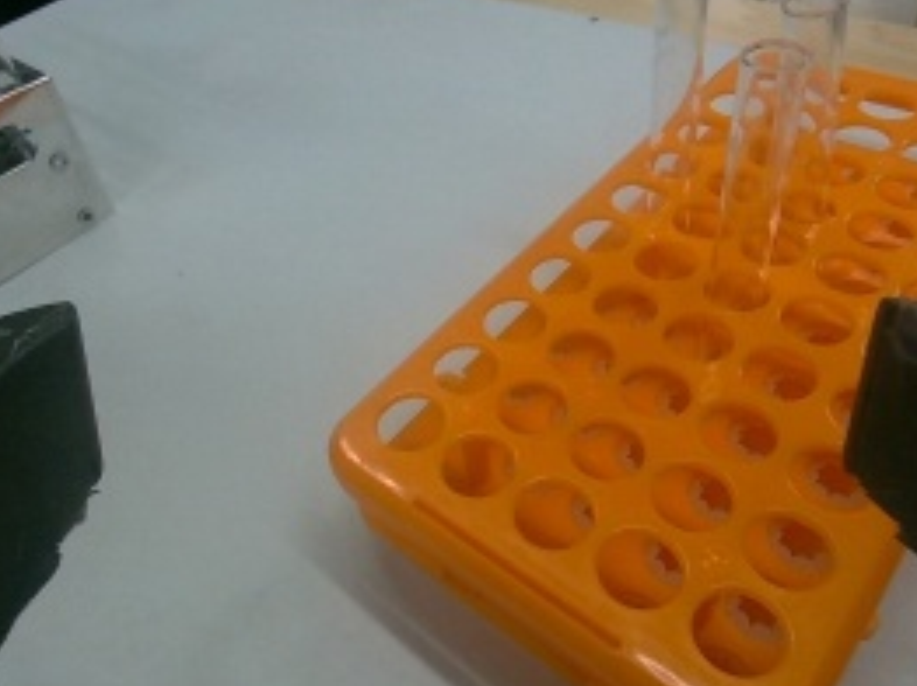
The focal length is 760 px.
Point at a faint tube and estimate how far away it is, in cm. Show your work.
Pixel: (775, 61)
Endpoints: (725, 169), (784, 178)
Span in pixels = sqrt((784 - 725)^2 + (178 - 169)^2) = 60 px
Physical span ≈ 1.5 cm
Distance from the camera = focal length * physical span / span in pixels = 760 * 1.5 / 60 = 19.0 cm
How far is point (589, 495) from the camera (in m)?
0.177
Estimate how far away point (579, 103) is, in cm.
38.6
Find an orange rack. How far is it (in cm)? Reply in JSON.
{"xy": [589, 453], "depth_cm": 18.9}
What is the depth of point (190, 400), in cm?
28.2
